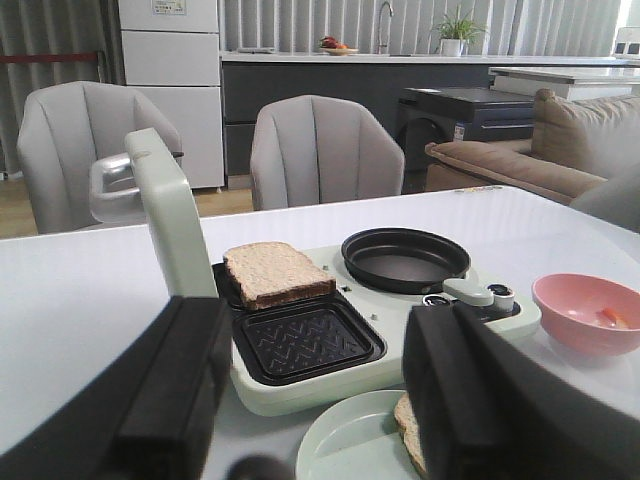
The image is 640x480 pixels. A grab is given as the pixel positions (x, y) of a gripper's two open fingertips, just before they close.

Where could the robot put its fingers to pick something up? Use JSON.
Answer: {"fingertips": [[433, 300], [497, 319]]}

